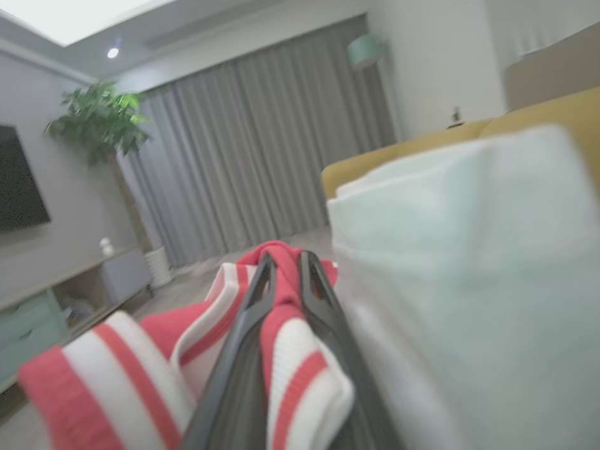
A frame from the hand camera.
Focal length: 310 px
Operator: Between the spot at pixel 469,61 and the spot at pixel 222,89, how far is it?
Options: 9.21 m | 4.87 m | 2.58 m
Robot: 2.58 m
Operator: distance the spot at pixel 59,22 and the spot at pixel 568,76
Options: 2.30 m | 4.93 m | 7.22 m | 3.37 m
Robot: 3.37 m
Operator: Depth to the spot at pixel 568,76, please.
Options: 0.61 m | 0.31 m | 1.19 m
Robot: 1.19 m
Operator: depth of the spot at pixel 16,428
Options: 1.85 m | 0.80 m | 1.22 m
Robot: 1.22 m
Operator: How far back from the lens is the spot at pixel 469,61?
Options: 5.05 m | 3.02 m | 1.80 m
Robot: 1.80 m
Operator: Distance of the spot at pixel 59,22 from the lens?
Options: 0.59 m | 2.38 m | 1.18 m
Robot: 2.38 m
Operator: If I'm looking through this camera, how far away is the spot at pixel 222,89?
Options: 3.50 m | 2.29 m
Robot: 3.50 m
